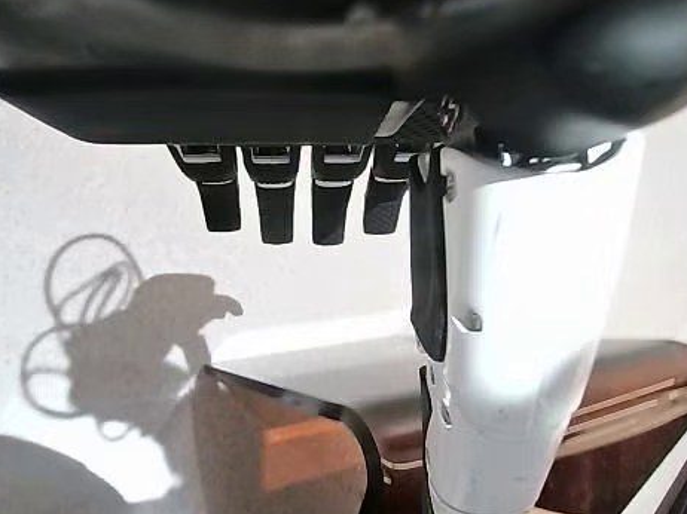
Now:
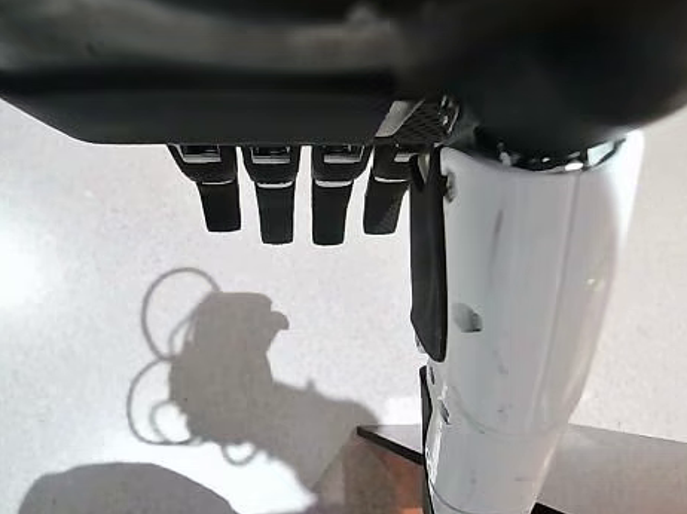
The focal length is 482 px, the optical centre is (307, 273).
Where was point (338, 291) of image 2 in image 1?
[175, 235]
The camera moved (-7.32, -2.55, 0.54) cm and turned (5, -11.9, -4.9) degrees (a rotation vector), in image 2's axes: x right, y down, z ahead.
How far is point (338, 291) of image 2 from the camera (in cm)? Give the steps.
In image 1: (175, 235)
Lens distortion: small
Corrected for the turn = (175, 235) rotated by (-5, 11.9, 4.9) degrees = (280, 271)
Parallax in x = 280 − 338 = -58 px
Pixels from centre = 280 − 307 = -27 px
Depth = (focal length × move right − pixels from centre × move ahead) / parallax = (482 × (-7.32) − (-27) × 0.54) / (-58) = (-3528.24 − (-14.58)) / (-58) = -3513.66 / (-58) = 60.6 cm
